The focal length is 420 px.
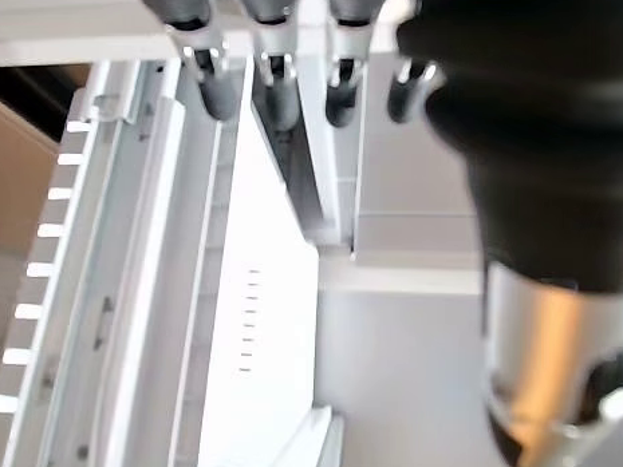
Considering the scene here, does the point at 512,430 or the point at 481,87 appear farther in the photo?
the point at 512,430

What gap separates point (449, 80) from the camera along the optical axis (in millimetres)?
62

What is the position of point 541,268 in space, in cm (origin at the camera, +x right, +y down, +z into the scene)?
(3.8, 0.6, 6.8)

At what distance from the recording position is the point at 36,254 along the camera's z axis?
296 mm

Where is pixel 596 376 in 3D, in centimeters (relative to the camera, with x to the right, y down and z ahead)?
(5.3, 2.7, 7.6)

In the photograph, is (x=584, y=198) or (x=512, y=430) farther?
(x=512, y=430)

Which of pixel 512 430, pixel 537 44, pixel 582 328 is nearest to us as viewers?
pixel 537 44

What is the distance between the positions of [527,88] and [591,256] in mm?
28

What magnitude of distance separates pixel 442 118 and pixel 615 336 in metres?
0.047

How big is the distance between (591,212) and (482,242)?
0.067ft

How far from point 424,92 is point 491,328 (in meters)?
0.109

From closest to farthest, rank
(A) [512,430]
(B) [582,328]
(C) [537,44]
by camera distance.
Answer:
(C) [537,44], (B) [582,328], (A) [512,430]

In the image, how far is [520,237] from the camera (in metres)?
0.067

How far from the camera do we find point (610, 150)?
0.172 ft

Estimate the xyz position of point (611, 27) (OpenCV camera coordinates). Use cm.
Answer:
(3.2, -2.2, 4.5)

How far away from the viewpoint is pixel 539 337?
7.5 cm

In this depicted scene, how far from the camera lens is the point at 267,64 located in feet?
0.523

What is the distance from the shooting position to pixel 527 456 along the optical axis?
97 mm

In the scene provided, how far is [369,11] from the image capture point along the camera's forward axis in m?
0.137

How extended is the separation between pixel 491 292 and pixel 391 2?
159 mm

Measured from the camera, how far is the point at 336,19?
5.81 inches

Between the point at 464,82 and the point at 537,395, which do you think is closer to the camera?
the point at 464,82
